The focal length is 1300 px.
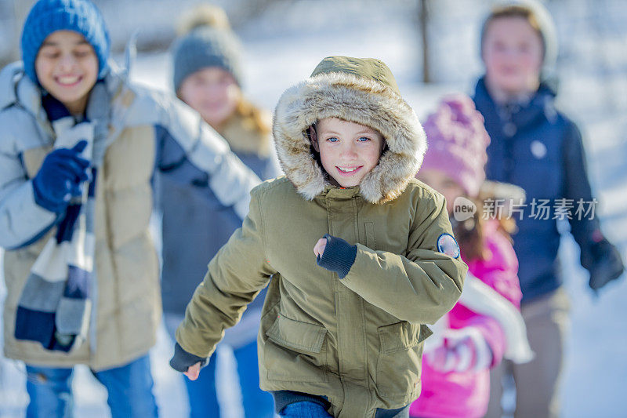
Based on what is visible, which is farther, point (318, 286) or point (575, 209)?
point (575, 209)

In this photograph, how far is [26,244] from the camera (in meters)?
4.18

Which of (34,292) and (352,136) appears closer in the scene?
(352,136)

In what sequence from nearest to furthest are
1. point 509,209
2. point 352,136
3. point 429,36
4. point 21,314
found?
1. point 352,136
2. point 21,314
3. point 509,209
4. point 429,36

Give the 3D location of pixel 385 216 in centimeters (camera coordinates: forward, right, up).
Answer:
(336, 19, -2)

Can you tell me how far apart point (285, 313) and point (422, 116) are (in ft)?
30.6

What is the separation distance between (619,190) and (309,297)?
10.1 m

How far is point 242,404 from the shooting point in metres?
5.89

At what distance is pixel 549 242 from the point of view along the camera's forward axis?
5.62m

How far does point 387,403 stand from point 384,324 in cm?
21

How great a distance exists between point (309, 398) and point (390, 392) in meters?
0.21

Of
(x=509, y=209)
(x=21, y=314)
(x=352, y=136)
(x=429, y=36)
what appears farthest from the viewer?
(x=429, y=36)

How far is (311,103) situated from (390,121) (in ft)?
0.68

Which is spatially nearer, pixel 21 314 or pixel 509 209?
pixel 21 314

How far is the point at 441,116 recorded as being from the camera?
5148 mm

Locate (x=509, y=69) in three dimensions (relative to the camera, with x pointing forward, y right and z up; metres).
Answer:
(5.73, 0.86, 0.61)

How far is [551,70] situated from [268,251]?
3.56 metres

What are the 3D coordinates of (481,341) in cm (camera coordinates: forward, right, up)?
(415, 54, -42)

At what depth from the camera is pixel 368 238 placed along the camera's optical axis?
10.9 ft

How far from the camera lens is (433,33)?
74.6 ft

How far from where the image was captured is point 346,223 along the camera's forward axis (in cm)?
337

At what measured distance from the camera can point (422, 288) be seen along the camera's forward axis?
3.11 metres

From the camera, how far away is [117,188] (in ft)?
14.8
